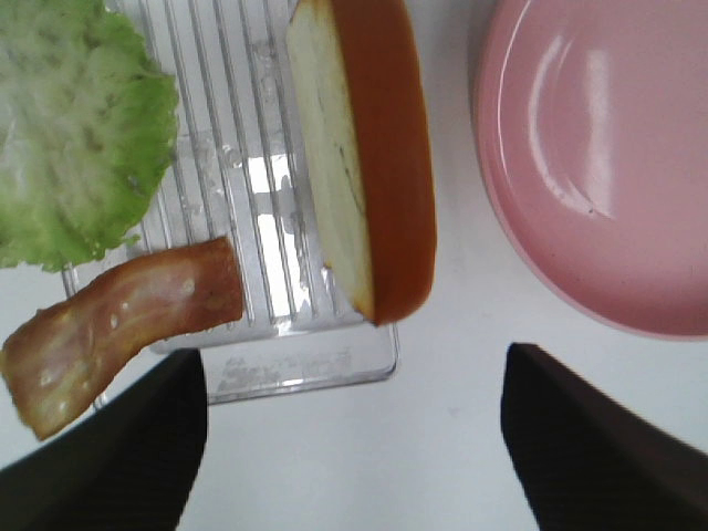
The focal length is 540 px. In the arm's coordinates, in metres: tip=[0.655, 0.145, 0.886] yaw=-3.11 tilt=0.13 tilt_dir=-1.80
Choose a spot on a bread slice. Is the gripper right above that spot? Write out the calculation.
Bread slice: at (350, 47)
Where the gripper would land: (337, 248)
Gap right in the image ≈ -0.001 m
Gap up in the image ≈ 0.073 m
Image right, in the arm's axes = (cos(yaw), sin(yaw)) = (cos(-3.11), sin(-3.11)) = (-1.000, -0.032)
Image up, in the arm's axes = (-sin(yaw), cos(yaw)) = (0.032, -1.000)
Move = gap right * image right + gap up * image up = -0.001 * (-1.000, -0.032) + 0.073 * (0.032, -1.000) = (0.003, -0.073) m
Target = tip + move = (0.655, 0.145) + (0.003, -0.073) = (0.658, 0.072) m
Distance to move = sqrt(0.003^2 + (-0.073)^2) = 0.073 m
Lined up (within 0.02 m)? 0.073 >= 0.02, so no
